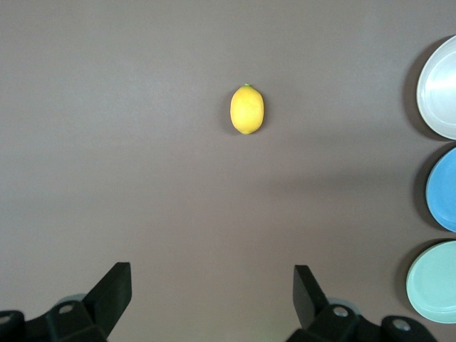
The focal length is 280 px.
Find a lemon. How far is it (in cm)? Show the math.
Position in the image: (247, 106)
Opposite edges: (246, 83), (246, 134)
Apparent size = 134 - 83 = 51 px
True size: about 9.4 cm
Distance = focal length * true size / apparent size = 280 * 9.4 / 51 = 51.6 cm
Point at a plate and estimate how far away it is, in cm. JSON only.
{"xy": [431, 278], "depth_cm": 59.6}
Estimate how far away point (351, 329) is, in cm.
9.6
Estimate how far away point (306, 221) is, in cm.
59.3
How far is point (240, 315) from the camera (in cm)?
64.3
